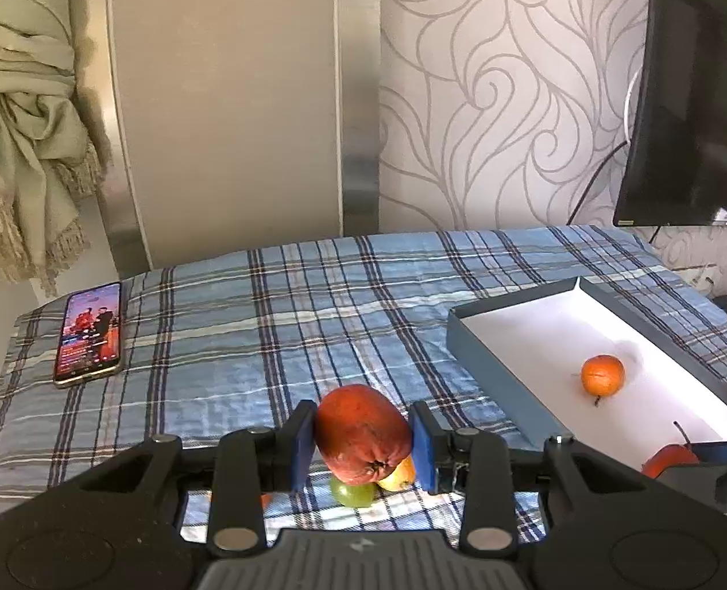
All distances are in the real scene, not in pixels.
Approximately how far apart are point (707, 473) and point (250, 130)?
560 millimetres

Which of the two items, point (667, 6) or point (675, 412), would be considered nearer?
point (675, 412)

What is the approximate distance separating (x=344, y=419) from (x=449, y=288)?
0.360m

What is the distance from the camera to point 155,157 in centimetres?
49.7

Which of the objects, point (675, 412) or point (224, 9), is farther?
point (224, 9)

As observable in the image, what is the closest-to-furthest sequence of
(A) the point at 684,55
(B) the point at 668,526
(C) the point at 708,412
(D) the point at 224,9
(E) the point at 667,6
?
(B) the point at 668,526
(C) the point at 708,412
(D) the point at 224,9
(E) the point at 667,6
(A) the point at 684,55

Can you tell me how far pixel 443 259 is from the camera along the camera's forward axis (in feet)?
1.686

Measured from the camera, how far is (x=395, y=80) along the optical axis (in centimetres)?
56.4

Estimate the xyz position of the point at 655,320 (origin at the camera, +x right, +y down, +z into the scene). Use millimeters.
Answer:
(343, 27, 420)

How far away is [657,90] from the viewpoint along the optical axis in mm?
552

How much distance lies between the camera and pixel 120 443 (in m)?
0.284

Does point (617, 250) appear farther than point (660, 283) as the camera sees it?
Yes

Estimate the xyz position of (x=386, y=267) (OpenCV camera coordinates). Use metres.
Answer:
(0.027, -0.031, 0.492)

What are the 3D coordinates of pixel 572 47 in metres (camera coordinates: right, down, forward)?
(0.352, -0.423, 0.577)

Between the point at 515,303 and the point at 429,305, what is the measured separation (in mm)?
91

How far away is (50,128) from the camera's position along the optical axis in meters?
0.363

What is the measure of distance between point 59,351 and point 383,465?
1.297 ft

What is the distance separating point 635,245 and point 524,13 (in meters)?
0.411

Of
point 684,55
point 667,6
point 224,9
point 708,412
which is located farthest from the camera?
point 684,55

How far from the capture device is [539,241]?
564mm

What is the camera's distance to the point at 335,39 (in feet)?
1.549

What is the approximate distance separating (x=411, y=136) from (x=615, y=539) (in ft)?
2.076

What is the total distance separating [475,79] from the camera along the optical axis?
0.586 metres
